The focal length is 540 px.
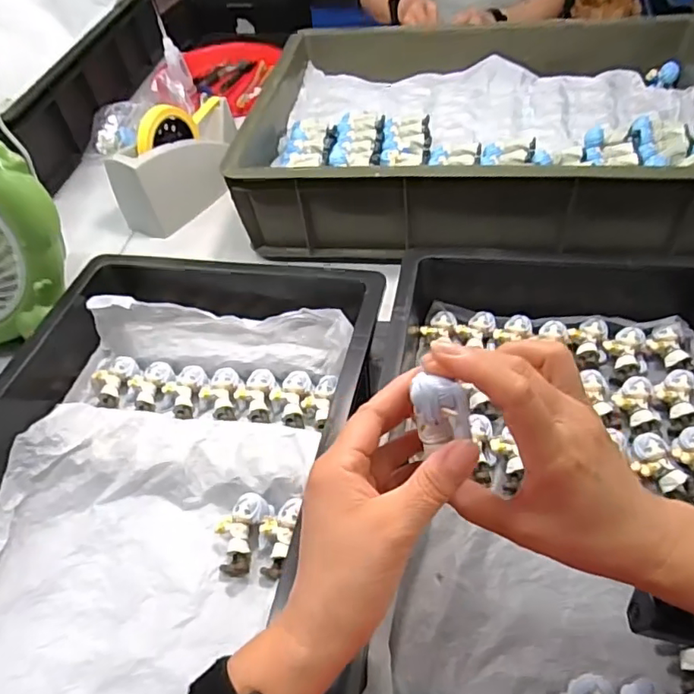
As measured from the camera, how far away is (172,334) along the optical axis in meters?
0.544

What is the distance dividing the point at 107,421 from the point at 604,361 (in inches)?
18.13

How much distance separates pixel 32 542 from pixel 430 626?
12.78 inches

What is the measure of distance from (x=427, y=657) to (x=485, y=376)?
232mm

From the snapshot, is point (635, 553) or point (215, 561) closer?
point (635, 553)

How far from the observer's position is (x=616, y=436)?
438mm

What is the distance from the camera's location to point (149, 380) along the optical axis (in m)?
0.523

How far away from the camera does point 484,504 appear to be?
0.269 metres

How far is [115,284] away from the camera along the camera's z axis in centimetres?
54.9

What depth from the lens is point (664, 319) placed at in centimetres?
51.2

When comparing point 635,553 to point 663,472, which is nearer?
point 635,553

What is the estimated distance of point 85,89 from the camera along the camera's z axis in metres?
0.877

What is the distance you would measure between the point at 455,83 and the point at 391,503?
28.32 inches

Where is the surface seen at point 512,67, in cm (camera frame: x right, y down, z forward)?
(23.3, -38.5, 78.7)

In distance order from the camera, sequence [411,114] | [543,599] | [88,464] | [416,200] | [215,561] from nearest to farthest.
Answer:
[543,599] → [215,561] → [88,464] → [416,200] → [411,114]

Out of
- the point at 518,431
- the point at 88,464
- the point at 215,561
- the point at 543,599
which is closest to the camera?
the point at 518,431

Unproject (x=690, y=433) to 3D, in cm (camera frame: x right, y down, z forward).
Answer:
(28.6, 7.3, 43.2)

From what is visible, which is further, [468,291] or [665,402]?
[468,291]

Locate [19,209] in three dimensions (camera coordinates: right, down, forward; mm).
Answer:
(-288, -118, 507)

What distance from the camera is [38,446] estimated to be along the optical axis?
458 millimetres

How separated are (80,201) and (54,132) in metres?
0.097

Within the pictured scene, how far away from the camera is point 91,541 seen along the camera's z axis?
43.1 centimetres

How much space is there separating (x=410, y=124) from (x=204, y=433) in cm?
47.2
